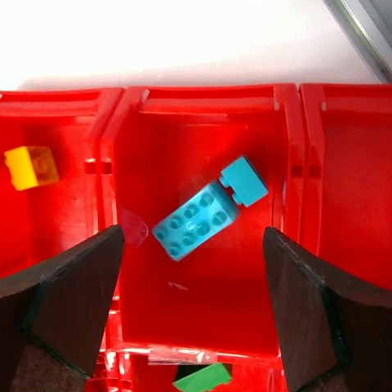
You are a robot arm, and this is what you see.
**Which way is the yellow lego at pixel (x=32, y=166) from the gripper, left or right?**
left

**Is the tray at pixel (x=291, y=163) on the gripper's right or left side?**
right

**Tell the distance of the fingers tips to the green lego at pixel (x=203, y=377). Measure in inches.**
about 7.0 inches

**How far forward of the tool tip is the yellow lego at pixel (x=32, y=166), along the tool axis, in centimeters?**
about 9.3 centimeters

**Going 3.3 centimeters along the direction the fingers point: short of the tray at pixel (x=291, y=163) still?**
yes

